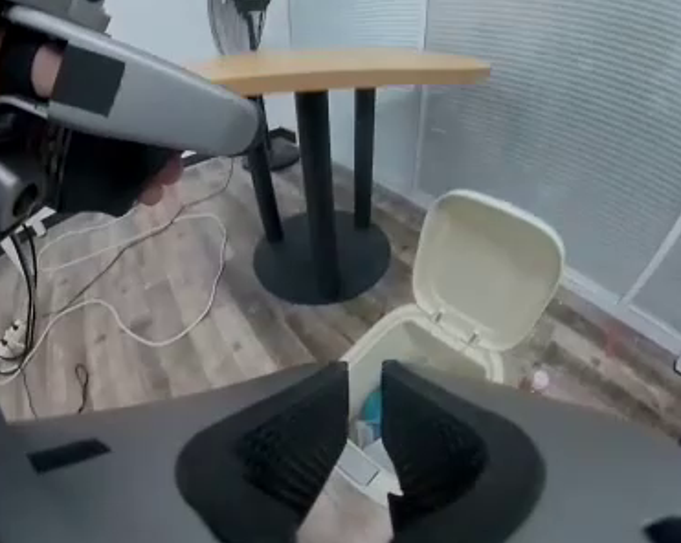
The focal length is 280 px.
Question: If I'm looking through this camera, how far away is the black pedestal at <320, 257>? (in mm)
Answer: About 825 mm

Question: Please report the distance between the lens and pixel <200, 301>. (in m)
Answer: About 0.921 m

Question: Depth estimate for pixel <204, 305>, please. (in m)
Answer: About 0.909 m

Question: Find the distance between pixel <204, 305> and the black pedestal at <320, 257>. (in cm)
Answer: About 44.0 cm

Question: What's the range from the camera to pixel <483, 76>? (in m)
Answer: About 0.394 m

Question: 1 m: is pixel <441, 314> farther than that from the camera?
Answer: No

